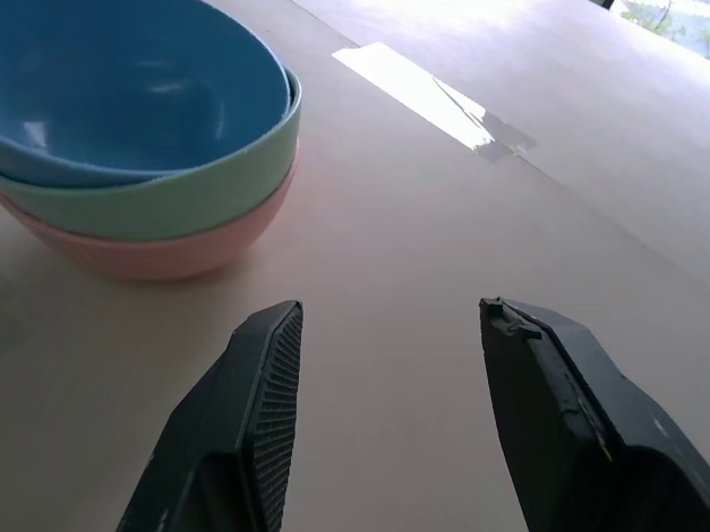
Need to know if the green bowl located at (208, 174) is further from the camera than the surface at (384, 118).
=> No.
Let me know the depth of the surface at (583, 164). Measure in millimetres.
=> 360
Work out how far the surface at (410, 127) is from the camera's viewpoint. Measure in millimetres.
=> 341
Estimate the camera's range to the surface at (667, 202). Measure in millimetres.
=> 351
